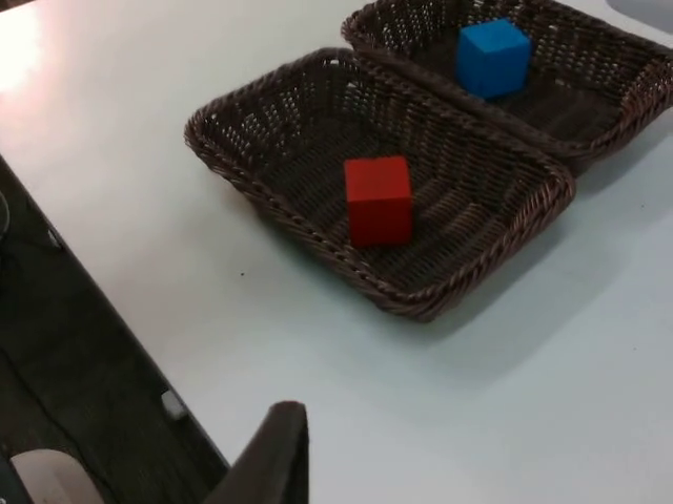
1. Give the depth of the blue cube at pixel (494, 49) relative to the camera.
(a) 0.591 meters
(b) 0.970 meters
(a)
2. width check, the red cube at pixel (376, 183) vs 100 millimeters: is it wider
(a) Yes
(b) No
(b)
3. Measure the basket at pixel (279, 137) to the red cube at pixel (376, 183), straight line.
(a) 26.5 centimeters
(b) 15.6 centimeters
(b)
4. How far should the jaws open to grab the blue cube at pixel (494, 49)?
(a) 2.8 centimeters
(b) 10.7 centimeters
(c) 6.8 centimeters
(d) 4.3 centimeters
(c)
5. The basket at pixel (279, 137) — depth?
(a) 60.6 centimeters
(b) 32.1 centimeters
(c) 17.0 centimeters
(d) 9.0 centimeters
(a)
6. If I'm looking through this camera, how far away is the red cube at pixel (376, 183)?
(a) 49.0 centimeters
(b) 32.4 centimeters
(a)
